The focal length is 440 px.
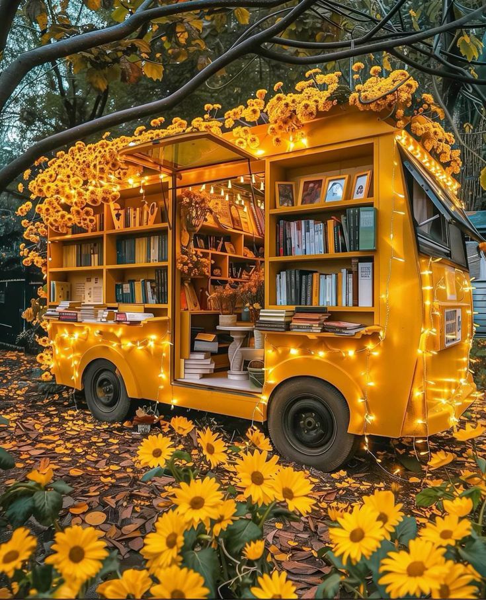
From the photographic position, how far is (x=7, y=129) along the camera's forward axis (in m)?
9.95

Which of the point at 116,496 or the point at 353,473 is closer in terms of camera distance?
the point at 116,496

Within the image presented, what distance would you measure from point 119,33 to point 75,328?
3717 mm

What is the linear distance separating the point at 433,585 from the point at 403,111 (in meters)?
3.12

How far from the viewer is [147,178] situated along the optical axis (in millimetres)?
4629

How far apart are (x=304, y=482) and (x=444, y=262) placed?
2905 mm

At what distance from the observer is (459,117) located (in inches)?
354

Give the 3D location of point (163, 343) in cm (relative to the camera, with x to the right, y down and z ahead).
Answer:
(-79, 44, 438)

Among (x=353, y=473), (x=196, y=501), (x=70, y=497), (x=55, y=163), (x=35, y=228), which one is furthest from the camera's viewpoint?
(x=35, y=228)

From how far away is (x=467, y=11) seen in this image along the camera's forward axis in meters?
5.41

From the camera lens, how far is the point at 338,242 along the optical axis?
11.4 feet

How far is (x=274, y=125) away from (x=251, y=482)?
9.92 feet

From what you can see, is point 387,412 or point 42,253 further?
point 42,253

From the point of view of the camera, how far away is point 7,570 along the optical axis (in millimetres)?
915

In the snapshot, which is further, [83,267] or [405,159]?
[83,267]

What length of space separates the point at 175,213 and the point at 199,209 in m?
0.32

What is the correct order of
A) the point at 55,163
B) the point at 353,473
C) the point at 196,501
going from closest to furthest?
the point at 196,501 < the point at 353,473 < the point at 55,163

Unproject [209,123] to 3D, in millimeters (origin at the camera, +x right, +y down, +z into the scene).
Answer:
(-296, -1547, 3879)

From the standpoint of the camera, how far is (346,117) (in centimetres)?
338

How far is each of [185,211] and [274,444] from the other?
2455mm

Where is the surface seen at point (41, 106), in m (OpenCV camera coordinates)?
(-3.88, -3.73, 8.51)

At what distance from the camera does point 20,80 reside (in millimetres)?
1949

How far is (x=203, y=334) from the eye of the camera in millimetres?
4711
